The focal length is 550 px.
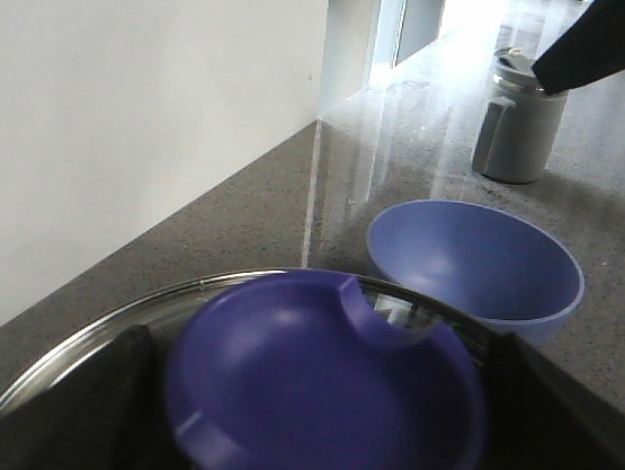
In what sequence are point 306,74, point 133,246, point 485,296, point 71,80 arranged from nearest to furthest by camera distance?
point 71,80 → point 485,296 → point 133,246 → point 306,74

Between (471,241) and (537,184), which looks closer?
(471,241)

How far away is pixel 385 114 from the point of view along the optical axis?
79.7 centimetres

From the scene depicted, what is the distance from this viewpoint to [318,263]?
0.474m

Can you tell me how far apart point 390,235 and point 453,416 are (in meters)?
0.315

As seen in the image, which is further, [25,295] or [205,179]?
[205,179]

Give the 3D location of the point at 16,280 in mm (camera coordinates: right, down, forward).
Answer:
(-196, 29, 377)

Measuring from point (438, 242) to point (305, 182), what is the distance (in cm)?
20.2

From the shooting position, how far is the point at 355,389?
0.110 meters

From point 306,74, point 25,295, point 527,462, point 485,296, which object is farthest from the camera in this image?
point 306,74

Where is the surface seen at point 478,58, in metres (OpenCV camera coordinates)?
(0.344, -0.367, 1.135)

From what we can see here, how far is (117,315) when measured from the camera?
157 mm

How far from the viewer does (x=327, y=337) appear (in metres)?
0.117

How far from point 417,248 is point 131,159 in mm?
235

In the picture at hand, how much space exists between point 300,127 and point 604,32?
0.463 meters

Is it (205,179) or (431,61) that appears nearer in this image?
(205,179)

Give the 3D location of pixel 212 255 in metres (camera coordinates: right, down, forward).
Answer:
(-0.084, 0.017, 0.467)

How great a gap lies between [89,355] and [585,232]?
529 mm

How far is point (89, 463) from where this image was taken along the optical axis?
8.4 centimetres

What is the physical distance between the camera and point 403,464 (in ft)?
0.319

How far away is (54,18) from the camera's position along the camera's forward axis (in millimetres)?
337

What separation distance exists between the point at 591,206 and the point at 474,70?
52.0cm

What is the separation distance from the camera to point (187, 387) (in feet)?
0.327
